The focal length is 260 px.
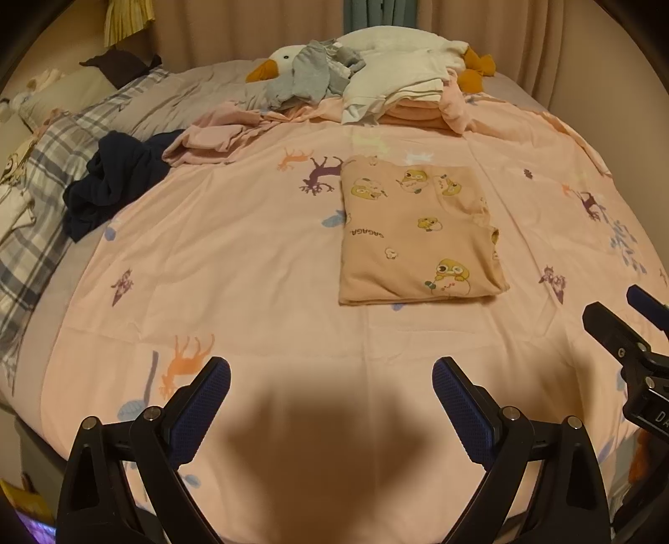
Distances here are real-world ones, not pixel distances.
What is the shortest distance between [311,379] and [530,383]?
21.3 cm

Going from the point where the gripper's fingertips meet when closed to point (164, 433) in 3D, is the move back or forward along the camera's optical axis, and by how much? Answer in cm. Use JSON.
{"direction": "back", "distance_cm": 7.2}

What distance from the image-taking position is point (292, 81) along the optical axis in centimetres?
47.2

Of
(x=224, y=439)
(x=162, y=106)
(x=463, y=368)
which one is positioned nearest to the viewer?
(x=224, y=439)

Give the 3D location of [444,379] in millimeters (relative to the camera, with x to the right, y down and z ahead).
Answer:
(47, 39, 98)

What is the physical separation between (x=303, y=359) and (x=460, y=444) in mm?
157

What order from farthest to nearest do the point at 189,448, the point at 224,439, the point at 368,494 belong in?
the point at 224,439 → the point at 368,494 → the point at 189,448

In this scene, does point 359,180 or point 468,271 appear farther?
point 359,180

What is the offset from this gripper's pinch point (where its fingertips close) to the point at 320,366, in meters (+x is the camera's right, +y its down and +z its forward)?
(-0.011, 0.034, 0.084)

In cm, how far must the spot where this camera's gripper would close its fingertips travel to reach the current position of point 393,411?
10.1

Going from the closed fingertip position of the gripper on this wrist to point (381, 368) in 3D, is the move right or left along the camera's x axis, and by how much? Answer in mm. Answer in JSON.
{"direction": "right", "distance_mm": 41}

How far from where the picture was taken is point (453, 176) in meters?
0.306

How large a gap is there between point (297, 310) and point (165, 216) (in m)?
0.292

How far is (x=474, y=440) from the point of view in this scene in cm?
6.7

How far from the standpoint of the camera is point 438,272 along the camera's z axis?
0.230 m

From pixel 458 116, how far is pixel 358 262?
44.2 cm

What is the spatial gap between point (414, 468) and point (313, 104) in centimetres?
65.1

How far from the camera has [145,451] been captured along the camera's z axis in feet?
0.154

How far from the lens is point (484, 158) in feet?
1.346

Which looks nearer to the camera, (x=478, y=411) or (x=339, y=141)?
(x=478, y=411)

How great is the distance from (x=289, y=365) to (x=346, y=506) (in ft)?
0.438

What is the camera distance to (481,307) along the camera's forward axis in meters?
0.236

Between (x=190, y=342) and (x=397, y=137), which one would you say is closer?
(x=190, y=342)

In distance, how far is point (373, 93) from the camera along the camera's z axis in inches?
16.81

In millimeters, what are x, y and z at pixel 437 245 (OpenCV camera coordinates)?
(106, -43, 245)

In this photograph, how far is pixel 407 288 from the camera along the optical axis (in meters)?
0.228

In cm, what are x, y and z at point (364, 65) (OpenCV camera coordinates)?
(7.5, -54.4, 45.7)
